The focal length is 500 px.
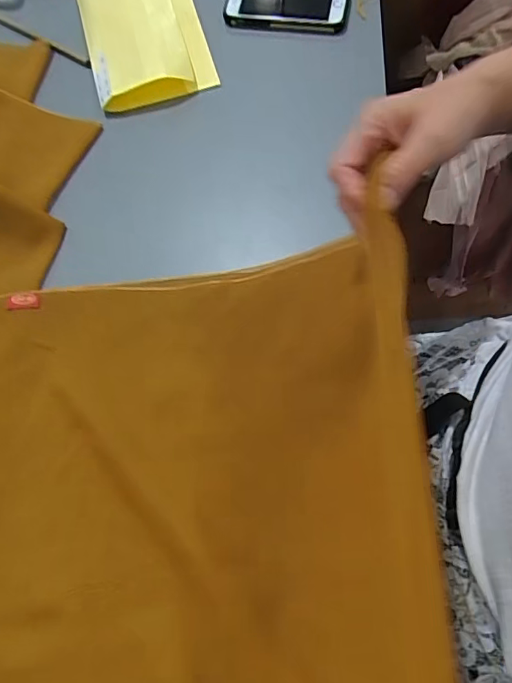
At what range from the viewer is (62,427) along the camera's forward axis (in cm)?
45.3

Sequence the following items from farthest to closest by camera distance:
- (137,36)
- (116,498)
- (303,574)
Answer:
(137,36)
(116,498)
(303,574)

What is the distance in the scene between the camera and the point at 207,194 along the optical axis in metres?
0.697

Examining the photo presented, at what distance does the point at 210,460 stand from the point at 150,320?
14.4 cm

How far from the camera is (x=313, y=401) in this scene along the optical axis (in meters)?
0.401

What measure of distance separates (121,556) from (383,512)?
207 mm

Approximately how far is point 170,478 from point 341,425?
0.479 feet

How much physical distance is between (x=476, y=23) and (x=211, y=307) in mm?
727

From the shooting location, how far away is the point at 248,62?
0.602 meters

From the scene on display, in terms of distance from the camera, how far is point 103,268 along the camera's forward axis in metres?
0.709

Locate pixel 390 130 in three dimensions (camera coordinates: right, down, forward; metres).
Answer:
(0.093, -0.139, 0.336)

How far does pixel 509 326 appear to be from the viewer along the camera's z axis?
0.413 meters

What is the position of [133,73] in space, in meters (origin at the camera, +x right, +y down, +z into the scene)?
(-0.117, -0.271, 0.576)

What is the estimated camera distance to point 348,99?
2.169 ft

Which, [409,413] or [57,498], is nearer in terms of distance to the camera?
[409,413]

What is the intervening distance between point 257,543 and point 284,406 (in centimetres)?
10.9

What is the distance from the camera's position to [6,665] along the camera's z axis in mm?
385

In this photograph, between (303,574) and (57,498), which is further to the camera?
(57,498)

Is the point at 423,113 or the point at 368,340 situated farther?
the point at 368,340

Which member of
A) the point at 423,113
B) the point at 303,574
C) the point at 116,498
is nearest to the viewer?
the point at 423,113

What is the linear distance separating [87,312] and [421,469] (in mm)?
329

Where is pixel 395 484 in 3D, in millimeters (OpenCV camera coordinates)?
(112, 115, 376)

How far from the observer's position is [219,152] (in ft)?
2.149
